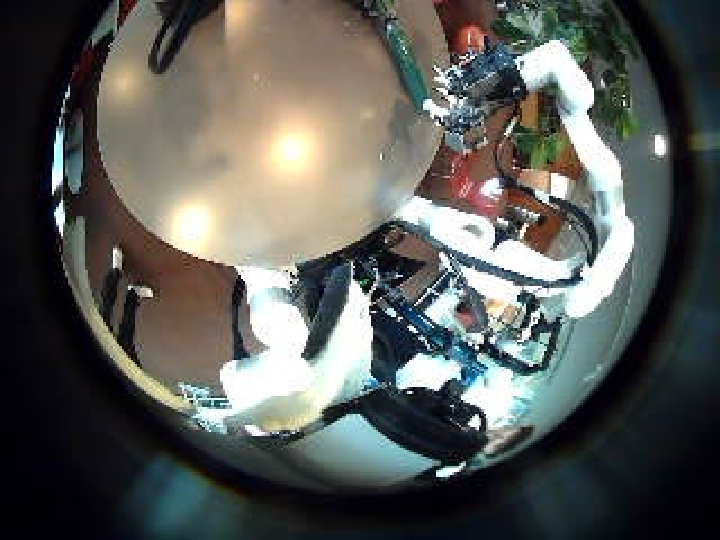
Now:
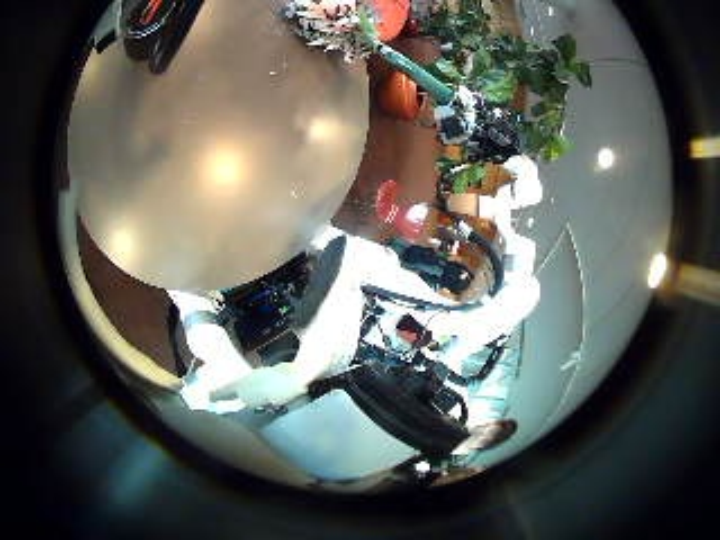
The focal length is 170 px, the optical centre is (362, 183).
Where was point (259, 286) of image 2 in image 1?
[337, 259]
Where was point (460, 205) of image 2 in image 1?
[533, 182]
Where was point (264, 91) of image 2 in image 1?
[340, 43]
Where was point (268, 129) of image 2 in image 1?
[350, 84]
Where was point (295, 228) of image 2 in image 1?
[381, 196]
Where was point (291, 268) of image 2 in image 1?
[370, 241]
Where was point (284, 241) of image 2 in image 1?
[369, 211]
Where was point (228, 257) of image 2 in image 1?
[308, 228]
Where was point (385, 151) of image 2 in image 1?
hidden
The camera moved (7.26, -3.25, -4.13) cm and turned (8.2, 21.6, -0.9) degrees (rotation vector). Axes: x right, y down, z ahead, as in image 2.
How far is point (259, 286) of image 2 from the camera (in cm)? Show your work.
Same point in image 1: (337, 259)
Lens distortion: too large to triangulate
Depth by eye ~ 42.0 cm
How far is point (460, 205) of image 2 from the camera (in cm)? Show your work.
Same point in image 1: (533, 182)
Lens distortion: too large to triangulate
Depth by eye ~ 687.3 cm
